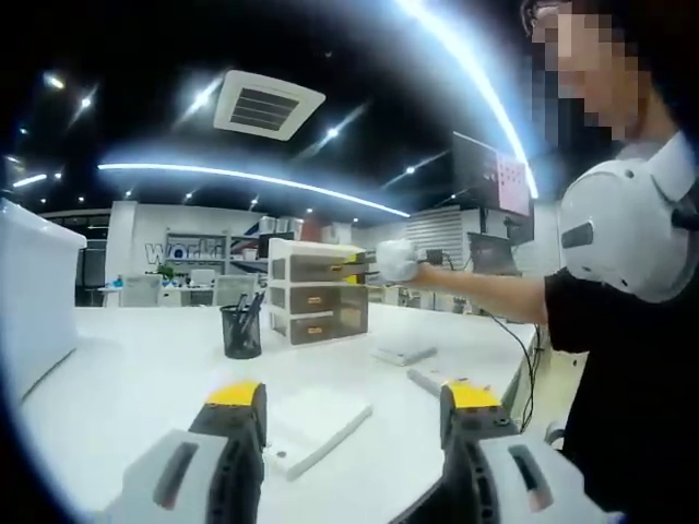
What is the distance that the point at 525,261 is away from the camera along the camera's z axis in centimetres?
359.6

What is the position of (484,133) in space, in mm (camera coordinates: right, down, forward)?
(1721, -1903, 2242)

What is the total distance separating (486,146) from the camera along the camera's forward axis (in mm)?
901

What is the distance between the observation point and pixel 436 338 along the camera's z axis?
566 millimetres

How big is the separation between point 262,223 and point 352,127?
11.036 feet

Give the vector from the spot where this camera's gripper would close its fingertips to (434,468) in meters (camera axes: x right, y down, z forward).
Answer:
(0.072, 0.115, 0.015)

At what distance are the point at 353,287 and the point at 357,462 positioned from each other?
453 millimetres

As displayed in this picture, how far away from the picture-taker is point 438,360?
412 millimetres

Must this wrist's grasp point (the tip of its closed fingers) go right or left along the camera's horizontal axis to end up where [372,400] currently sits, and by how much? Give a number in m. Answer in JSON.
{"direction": "right", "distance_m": 0.028}

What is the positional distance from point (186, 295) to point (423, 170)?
4196mm

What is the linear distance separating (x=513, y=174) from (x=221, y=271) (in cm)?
528.4

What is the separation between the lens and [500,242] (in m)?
1.059

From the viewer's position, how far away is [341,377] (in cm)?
35.1

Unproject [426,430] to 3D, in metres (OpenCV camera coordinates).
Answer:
(0.078, 0.165, 0.200)

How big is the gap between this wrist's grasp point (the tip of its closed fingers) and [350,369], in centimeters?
28.1

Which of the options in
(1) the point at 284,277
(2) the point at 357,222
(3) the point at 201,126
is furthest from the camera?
(2) the point at 357,222

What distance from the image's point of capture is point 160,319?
61.0 centimetres

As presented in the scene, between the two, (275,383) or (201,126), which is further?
(201,126)

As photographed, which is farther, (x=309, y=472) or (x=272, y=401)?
(x=272, y=401)

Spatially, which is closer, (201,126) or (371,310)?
(371,310)

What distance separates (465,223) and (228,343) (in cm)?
538.0

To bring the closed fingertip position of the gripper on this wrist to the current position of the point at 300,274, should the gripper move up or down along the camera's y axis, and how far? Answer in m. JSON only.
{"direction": "up", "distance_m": 0.057}

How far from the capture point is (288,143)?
2.754 m

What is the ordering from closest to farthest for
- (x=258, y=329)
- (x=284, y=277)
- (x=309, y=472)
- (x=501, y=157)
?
(x=309, y=472), (x=258, y=329), (x=284, y=277), (x=501, y=157)

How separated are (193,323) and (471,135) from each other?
3435 mm

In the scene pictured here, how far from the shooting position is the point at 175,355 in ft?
1.139

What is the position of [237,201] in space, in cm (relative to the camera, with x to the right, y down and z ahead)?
(-271.8, -177.9, 467.3)
